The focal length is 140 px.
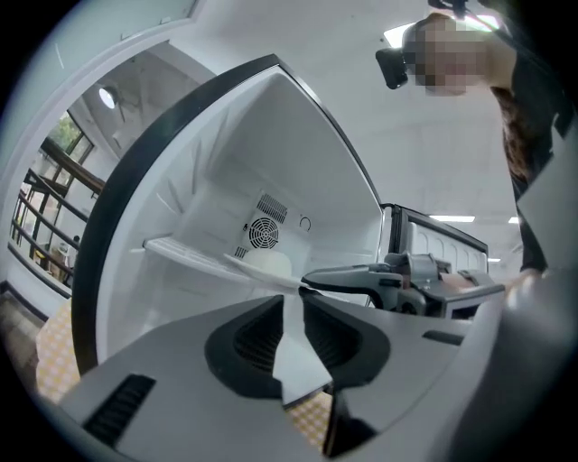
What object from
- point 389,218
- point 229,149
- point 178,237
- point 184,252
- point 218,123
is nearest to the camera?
point 218,123

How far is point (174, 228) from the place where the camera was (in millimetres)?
187

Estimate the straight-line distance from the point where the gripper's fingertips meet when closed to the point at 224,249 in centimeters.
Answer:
21.8

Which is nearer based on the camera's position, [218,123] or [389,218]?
[218,123]

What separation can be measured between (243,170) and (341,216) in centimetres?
29.0

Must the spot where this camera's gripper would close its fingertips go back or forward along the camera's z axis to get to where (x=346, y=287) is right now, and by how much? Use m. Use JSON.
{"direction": "forward", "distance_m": 0.021}

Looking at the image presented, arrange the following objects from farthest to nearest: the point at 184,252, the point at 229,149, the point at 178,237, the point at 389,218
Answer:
1. the point at 389,218
2. the point at 229,149
3. the point at 178,237
4. the point at 184,252

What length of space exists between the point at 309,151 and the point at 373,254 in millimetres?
263

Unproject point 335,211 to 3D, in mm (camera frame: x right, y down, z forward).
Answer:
(127, -54, 375)

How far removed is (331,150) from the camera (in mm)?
208

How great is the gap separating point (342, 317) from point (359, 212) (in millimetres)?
322

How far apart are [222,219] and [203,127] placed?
8.53 inches

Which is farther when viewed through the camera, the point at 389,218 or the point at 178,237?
the point at 389,218

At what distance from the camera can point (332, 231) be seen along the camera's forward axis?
15.73 inches

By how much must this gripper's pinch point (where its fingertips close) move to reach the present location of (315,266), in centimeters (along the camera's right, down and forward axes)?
(6.5, 5.2, 27.7)

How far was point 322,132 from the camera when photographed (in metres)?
0.182

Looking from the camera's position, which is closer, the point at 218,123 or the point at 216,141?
the point at 218,123

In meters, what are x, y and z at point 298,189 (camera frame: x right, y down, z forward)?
(0.020, -0.106, 0.339)

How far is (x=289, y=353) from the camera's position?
10.24 inches

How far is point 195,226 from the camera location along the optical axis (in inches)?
9.15

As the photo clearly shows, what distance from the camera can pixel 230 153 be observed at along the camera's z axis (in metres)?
0.267

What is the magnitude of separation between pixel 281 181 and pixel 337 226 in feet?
0.680

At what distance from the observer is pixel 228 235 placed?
275 mm

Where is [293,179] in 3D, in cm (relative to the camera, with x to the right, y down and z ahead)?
(0.8, -12.1, 30.8)

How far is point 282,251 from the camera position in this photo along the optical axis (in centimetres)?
36.7

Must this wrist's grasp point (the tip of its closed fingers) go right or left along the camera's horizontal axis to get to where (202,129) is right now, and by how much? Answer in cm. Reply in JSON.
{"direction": "left", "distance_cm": 7.1}

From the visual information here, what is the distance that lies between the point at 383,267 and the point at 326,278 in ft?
0.219
